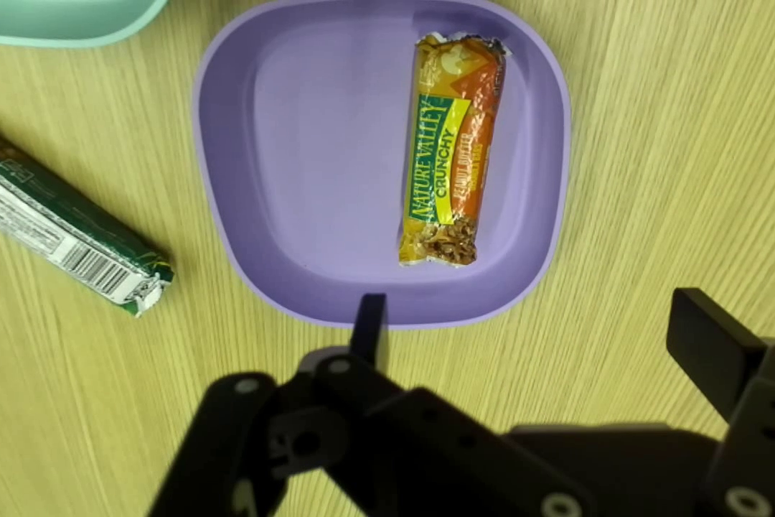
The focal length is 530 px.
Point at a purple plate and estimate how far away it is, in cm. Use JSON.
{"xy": [328, 173], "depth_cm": 30.4}
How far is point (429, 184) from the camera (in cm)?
26.9
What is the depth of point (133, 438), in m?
0.440
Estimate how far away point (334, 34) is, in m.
0.264
